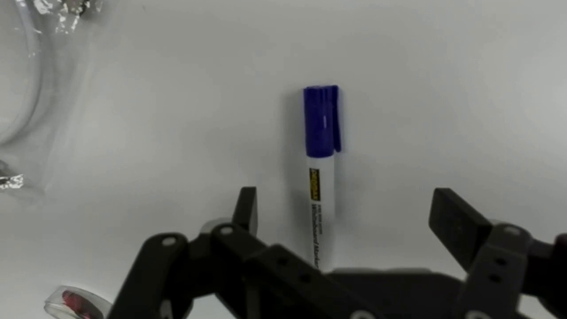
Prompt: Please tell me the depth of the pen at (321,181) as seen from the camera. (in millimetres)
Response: 184 mm

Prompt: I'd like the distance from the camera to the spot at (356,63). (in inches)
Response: 6.8 in

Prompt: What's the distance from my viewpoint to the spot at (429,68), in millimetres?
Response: 172 mm

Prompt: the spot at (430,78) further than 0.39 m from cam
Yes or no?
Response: no

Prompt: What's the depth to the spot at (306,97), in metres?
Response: 0.172 m

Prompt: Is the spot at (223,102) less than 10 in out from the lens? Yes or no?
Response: yes

